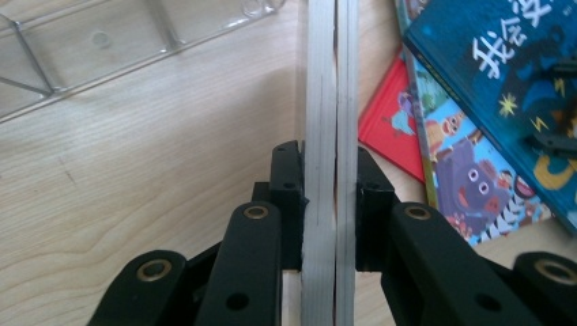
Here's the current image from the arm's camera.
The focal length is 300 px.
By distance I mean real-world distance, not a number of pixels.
Work out how far the spot at pixel column 168, row 143 is from the spot at pixel column 540, row 256.
Answer:
Approx. 7.9 inches
How far does the camera sit from the spot at pixel column 144, row 171?
Answer:
Approx. 8.0 inches
How far away from the viewer does the spot at pixel column 176, row 106 sit?
Answer:
Approx. 8.0 inches
Ranking the spot at pixel column 561, row 29 and the spot at pixel column 105, row 31 by distance from the camera, which comes out farther?
Answer:
The spot at pixel column 561, row 29
Work out which of the spot at pixel column 168, row 143 and the spot at pixel column 540, row 256 is closer to the camera.
Answer:
The spot at pixel column 540, row 256
Can you tell how far the spot at pixel column 369, row 103 is from the camera?
Answer:
Approx. 9.2 inches
